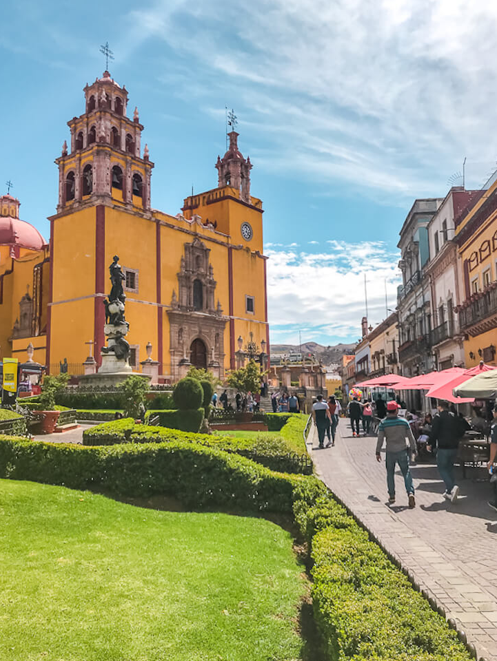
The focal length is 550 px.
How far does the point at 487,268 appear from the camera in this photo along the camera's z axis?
63.8ft

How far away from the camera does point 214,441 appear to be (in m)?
9.64

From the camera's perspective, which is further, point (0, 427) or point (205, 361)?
point (205, 361)

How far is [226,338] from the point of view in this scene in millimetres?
40248

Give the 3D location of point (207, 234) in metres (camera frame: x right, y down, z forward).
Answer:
(-3.00, -6.96, 40.10)

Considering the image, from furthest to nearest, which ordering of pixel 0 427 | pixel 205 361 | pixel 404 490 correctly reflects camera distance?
pixel 205 361, pixel 0 427, pixel 404 490

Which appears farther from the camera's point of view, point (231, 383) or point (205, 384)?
point (231, 383)

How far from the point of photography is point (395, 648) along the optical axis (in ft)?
9.83

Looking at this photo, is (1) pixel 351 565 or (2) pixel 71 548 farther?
(2) pixel 71 548

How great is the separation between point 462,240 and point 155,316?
763 inches

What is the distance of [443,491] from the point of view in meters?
9.02

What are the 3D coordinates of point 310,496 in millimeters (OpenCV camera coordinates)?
(781, 2096, 6988)

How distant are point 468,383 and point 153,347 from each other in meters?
26.6

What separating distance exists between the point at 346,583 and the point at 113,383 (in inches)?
744

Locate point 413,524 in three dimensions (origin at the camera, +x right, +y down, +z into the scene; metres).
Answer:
(2.02, 2.37, 6.80)

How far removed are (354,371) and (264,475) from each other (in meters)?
61.5

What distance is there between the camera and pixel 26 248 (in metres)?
45.4

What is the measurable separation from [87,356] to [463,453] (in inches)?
963

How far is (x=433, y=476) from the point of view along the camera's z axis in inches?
412

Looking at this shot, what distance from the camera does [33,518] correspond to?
6206 mm

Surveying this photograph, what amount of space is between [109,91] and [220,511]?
3484 centimetres

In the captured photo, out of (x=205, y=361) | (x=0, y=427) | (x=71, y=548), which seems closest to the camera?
(x=71, y=548)

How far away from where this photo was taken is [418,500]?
8239 mm
